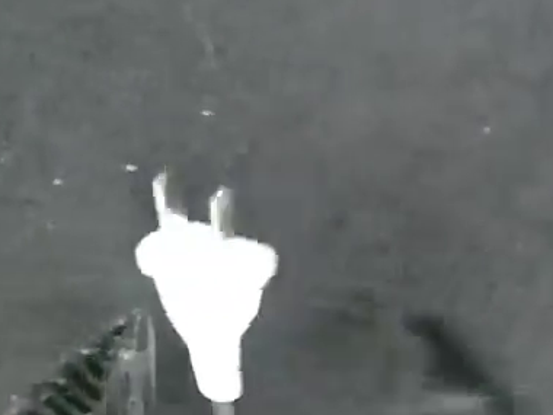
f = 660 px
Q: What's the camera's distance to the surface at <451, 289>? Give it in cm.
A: 14.1 cm
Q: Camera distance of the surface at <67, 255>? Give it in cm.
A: 13.5 cm
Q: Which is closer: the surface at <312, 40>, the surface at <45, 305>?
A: The surface at <312, 40>
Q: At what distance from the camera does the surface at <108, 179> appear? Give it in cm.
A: 12.8 cm
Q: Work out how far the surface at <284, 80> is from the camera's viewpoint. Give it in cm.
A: 12.1 cm
